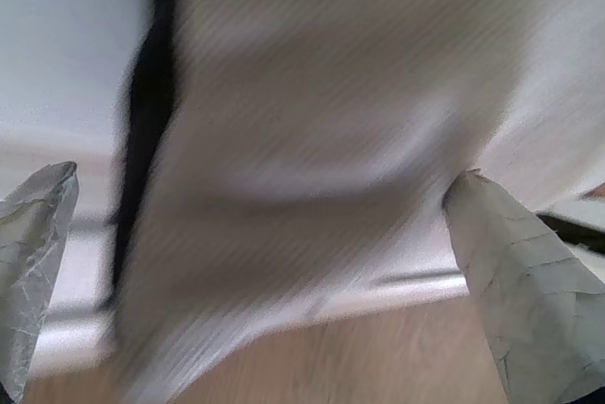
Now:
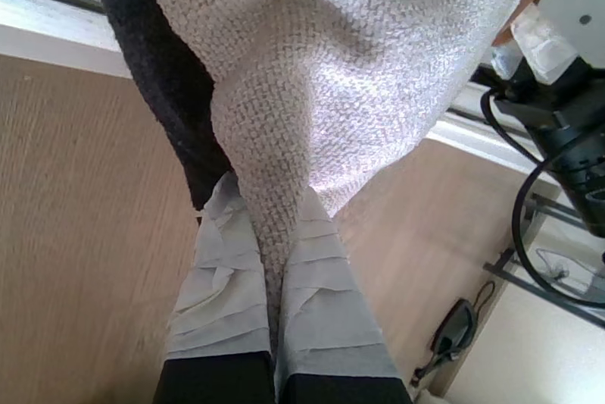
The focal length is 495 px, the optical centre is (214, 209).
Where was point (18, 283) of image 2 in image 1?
out of view
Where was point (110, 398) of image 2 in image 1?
out of view
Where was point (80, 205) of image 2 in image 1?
out of view
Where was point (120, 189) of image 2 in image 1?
[204, 388]
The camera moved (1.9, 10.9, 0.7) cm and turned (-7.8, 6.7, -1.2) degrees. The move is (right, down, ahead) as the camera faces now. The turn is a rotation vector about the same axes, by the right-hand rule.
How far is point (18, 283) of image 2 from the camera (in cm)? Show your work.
Match in image 1: out of view, so can't triangulate
Depth ≈ 37.4 cm
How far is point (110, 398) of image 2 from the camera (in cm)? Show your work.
Match in image 1: out of view, so can't triangulate
Depth ≈ 52.2 cm
